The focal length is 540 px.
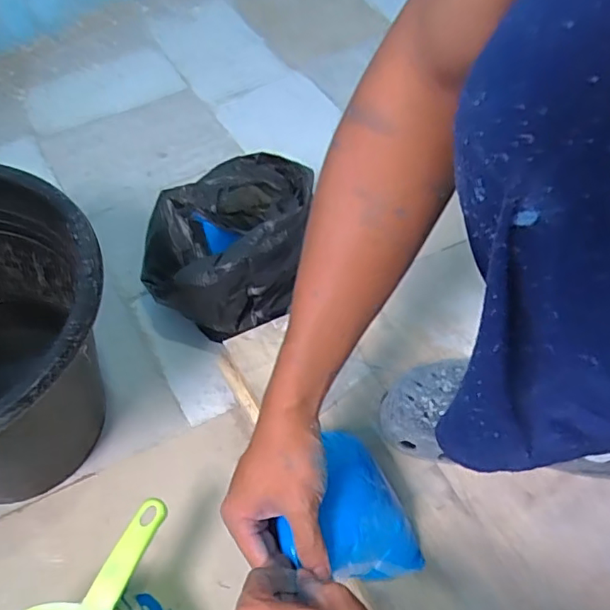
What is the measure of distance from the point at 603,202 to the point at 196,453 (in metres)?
0.519

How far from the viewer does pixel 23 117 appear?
1016 millimetres

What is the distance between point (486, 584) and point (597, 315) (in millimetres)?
340

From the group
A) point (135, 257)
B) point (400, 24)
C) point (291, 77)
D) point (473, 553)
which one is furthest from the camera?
point (291, 77)

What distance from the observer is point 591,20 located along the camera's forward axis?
22.1 cm

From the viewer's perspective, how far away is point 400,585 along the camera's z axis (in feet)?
1.615

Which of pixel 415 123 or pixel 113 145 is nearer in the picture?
pixel 415 123

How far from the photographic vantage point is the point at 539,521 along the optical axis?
1.787ft

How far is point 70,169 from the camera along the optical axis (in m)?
0.922

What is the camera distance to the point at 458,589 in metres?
0.494

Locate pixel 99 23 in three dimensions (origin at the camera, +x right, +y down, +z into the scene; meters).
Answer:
(-0.436, -0.571, 1.188)

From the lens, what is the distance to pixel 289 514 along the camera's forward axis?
1.260 ft

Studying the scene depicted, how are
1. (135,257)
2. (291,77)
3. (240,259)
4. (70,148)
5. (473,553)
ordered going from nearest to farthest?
(473,553) → (240,259) → (135,257) → (70,148) → (291,77)

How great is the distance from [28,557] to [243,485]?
13.36 inches

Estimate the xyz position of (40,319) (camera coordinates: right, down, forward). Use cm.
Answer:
(-34.4, 1.9, 66.8)

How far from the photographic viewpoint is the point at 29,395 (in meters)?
0.393

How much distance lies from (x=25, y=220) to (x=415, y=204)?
1.361 feet

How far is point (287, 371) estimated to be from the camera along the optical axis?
0.393 meters

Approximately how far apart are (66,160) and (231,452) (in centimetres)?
60.9

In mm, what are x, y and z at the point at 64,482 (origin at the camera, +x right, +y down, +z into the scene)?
(-291, 212, 595)

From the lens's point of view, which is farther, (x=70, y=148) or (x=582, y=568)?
(x=70, y=148)

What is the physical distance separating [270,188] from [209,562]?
475 millimetres

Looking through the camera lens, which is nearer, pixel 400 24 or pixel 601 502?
pixel 400 24
